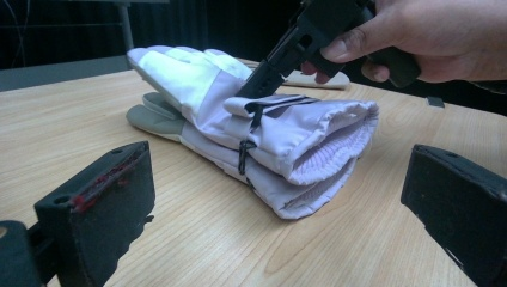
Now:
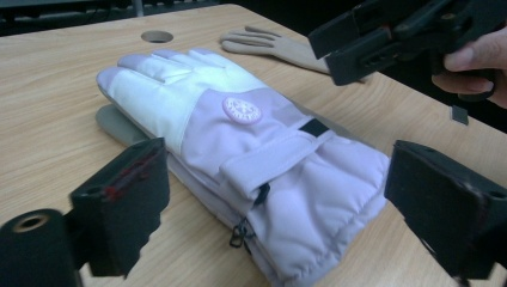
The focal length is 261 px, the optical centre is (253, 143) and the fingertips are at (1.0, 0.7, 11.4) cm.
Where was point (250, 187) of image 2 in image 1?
[246, 105]
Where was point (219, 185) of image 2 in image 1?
[223, 128]
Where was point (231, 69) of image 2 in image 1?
[238, 65]
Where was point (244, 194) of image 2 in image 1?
[241, 112]
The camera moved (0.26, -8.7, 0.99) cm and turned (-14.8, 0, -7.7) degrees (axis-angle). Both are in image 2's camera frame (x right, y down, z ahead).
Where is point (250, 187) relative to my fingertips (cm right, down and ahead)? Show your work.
Match in image 1: (246, 105)
Lens distortion: small
Without the rotation = (246, 105) rotated by (14.8, 0, 7.7) degrees = (256, 31)
Parallax in y = 31 - 187 = -156 px
Pixels from centre = 31 - 143 = -112 px
Depth = (focal length · move down - pixels from centre · move ahead) / parallax = (261 · (-8.7) - (-112) · 0.99) / (-156) = (-2270.7 - (-110.88)) / (-156) = -2159.82 / (-156) = 13.8 cm
Right of the camera = (x - centre x) · depth / focal length = (250 - 253) · 13.8 / 261 = -0.2 cm
Down from the camera = (y - centre y) · depth / focal length = (187 - 143) · 13.8 / 261 = 2.3 cm
From the fingertips = (right, down, depth) - fingertips = (-0.2, 2.3, 13.8) - (1.0, 0.7, 11.4) = (-1.2, 1.6, 2.4) cm
Is that point where the fingertips would close? no
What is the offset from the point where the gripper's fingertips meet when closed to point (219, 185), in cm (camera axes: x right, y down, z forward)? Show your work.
Match in image 1: (223, 128)
Lens distortion: small
Without the rotation = (223, 128) rotated by (14.8, 0, 7.7) degrees = (229, 54)
Parallax in y = 54 - 185 = -131 px
Pixels from centre = 54 - 143 = -89 px
Depth = (focal length · move down - pixels from centre · move ahead) / parallax = (261 · (-8.7) - (-89) · 0.99) / (-131) = (-2270.7 - (-88.11)) / (-131) = -2182.59 / (-131) = 16.7 cm
Right of the camera = (x - centre x) · depth / focal length = (219 - 253) · 16.7 / 261 = -2.2 cm
Down from the camera = (y - centre y) · depth / focal length = (185 - 143) · 16.7 / 261 = 2.7 cm
From the fingertips = (right, down, depth) - fingertips = (-2.2, 2.7, 16.7) - (1.0, 0.7, 11.4) = (-3.2, 2.0, 5.3) cm
Is that point where the fingertips would close? no
